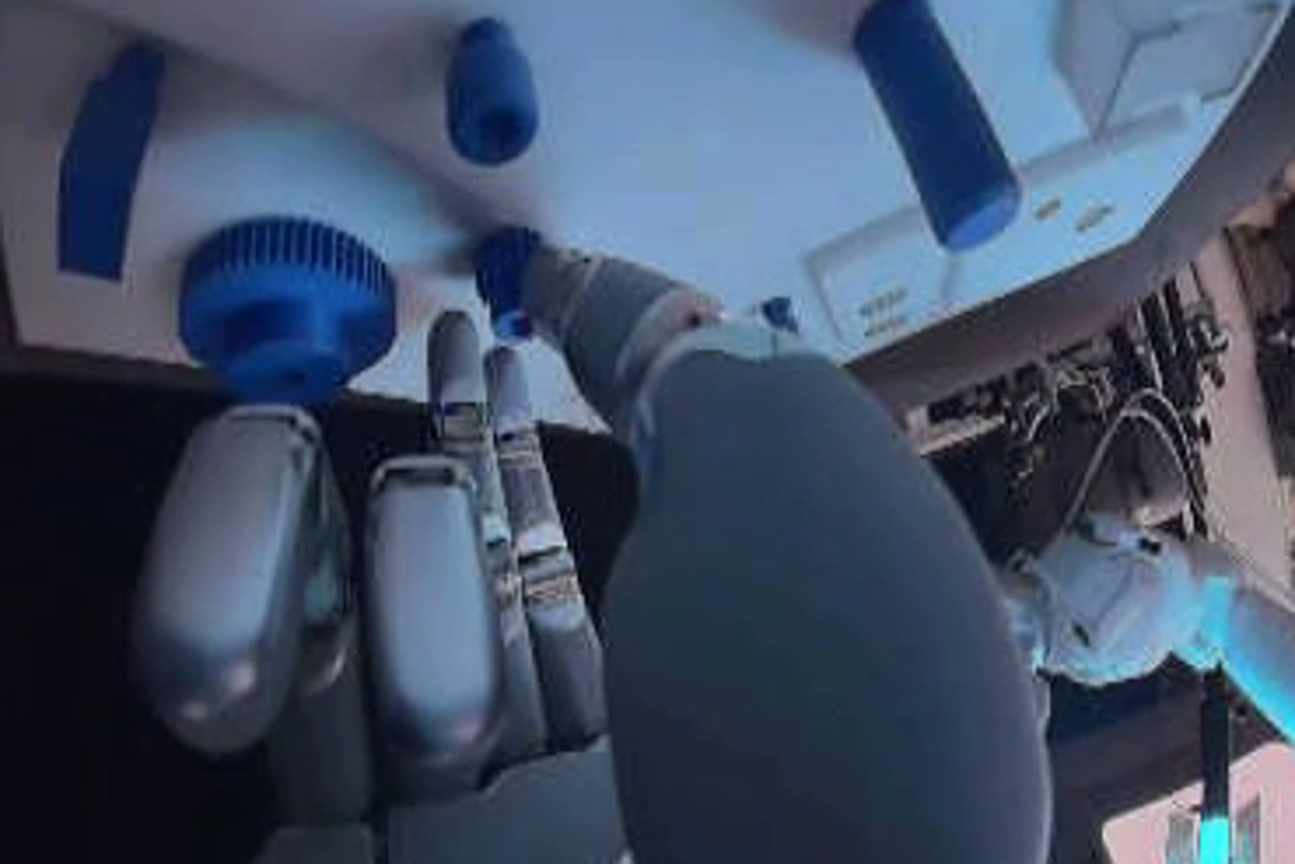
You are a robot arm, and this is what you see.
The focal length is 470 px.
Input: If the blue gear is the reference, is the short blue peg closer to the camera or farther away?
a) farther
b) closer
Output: b
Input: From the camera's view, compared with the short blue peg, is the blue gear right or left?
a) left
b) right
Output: a
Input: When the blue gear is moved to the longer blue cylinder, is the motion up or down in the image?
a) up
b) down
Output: a
